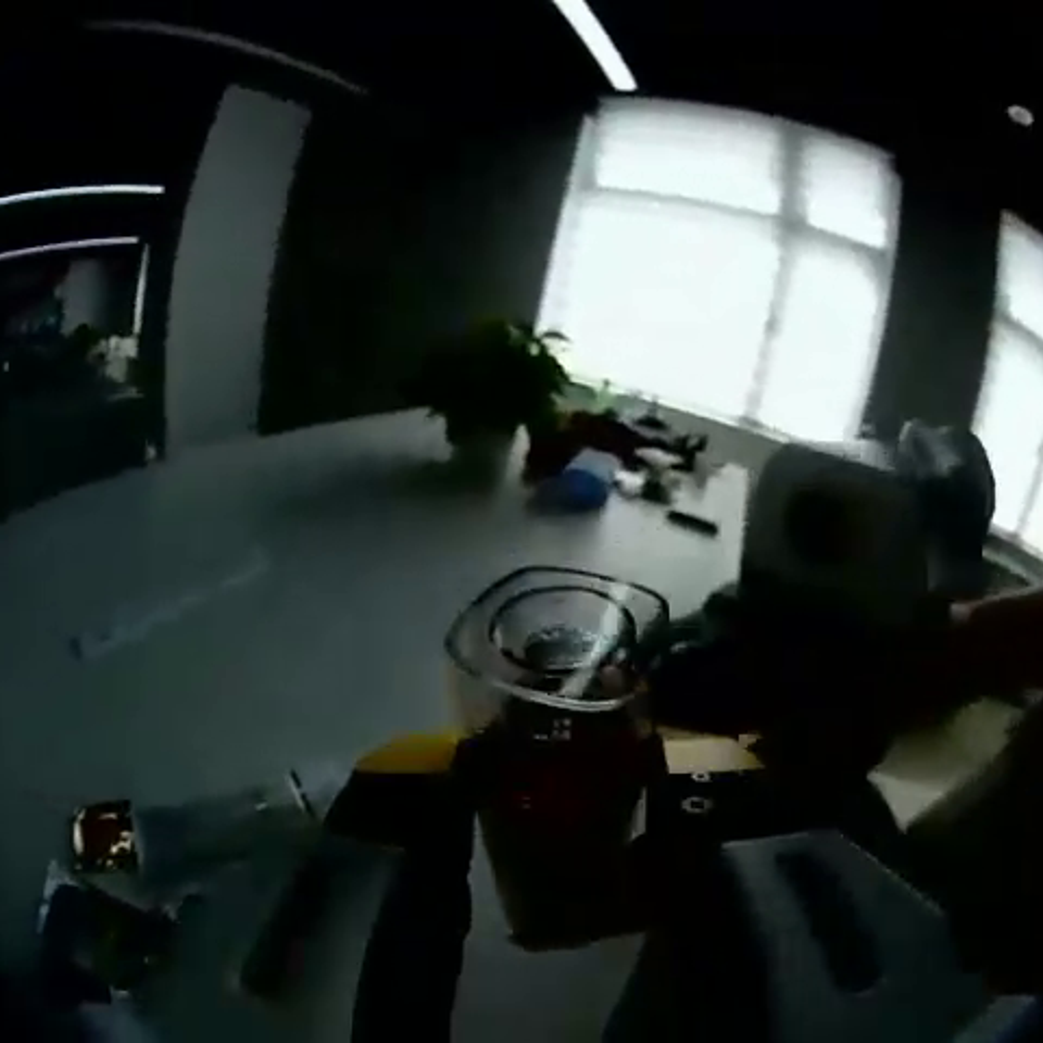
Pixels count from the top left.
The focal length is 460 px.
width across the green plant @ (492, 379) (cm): 32.9
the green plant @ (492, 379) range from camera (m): 0.905
